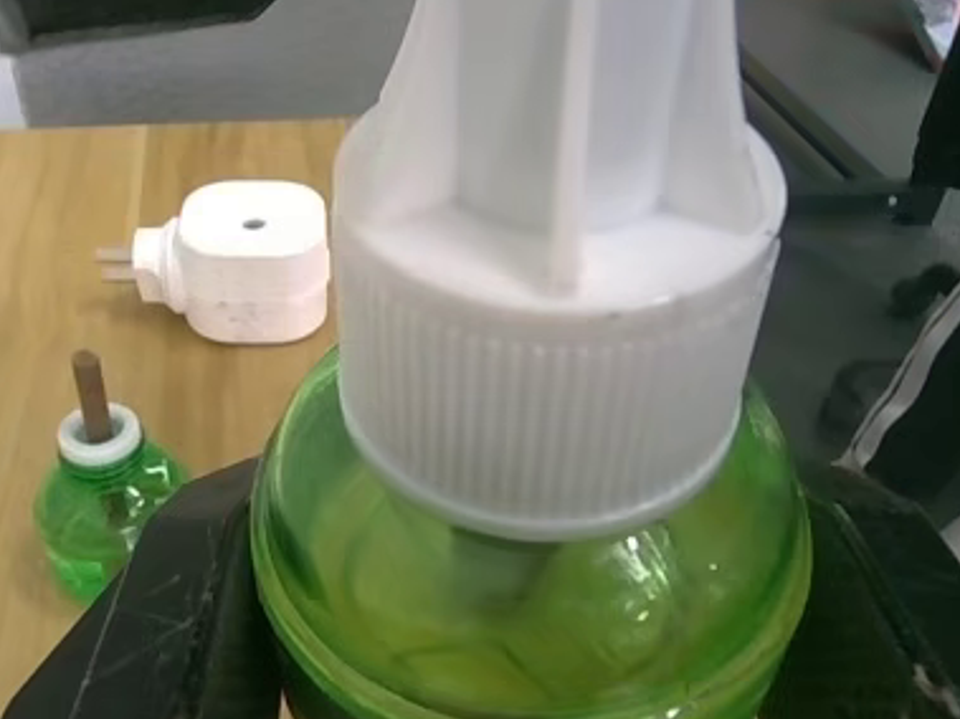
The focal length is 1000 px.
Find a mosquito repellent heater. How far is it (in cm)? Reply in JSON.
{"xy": [246, 259], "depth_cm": 33.8}
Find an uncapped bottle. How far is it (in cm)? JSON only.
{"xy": [100, 505], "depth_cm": 25.2}
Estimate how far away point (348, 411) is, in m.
0.064
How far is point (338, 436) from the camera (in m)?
0.067
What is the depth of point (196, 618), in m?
0.065
